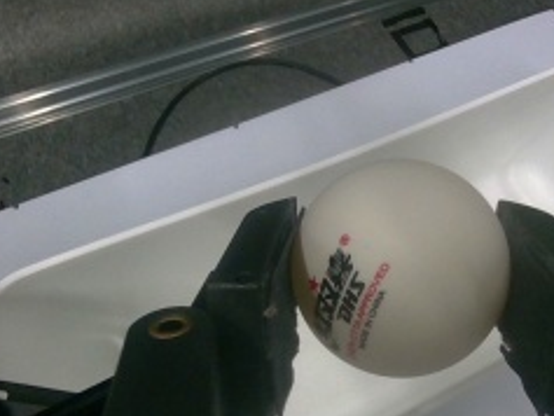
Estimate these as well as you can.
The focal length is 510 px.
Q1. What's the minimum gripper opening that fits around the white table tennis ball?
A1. 3.8cm.

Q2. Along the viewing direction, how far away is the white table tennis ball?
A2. 8.1cm.

